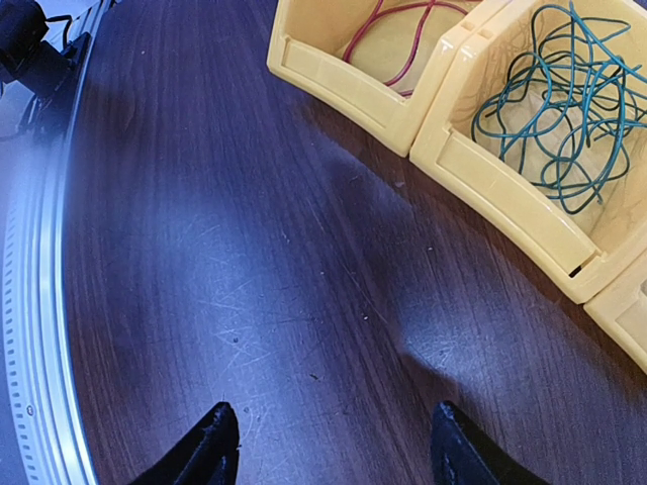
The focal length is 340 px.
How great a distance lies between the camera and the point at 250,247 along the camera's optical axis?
0.686 feet

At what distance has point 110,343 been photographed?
0.699ft

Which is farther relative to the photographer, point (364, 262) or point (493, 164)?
point (364, 262)

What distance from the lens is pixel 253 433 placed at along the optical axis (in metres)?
0.177

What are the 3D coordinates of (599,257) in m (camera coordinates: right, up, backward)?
(0.123, -0.008, -0.121)

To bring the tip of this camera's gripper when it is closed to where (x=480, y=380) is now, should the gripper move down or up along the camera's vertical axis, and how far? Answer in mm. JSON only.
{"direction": "down", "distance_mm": 20}

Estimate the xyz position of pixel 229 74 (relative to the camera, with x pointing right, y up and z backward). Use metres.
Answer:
(-0.083, 0.139, -0.257)

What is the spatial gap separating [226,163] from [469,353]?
0.197m

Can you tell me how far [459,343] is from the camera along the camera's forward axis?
6.66 inches

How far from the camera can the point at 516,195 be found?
14.3 centimetres

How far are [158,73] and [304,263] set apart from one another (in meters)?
0.250

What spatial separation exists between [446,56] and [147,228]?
225 mm

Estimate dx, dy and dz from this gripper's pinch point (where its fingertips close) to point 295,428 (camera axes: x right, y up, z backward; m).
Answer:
(-0.020, -0.052, -0.081)

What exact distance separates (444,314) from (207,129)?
0.211m

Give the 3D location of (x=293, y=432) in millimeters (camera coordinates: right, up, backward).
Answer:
(-20, -109, -173)

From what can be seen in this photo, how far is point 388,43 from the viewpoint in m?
0.230

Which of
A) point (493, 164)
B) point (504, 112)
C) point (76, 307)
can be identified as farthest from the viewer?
point (76, 307)

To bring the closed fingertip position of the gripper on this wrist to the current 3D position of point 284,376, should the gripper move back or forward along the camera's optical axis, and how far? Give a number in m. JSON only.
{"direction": "forward", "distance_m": 0.091}

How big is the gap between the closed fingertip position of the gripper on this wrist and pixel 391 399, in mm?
88

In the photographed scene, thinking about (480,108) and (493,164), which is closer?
(493,164)

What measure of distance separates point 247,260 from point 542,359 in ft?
0.602

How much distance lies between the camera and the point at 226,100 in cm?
24.8

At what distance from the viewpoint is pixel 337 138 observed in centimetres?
21.7

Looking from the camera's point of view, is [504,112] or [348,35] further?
[348,35]

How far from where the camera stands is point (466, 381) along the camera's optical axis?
0.163m

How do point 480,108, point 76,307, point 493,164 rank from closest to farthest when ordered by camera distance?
1. point 493,164
2. point 480,108
3. point 76,307

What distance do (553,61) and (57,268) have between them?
1.481ft
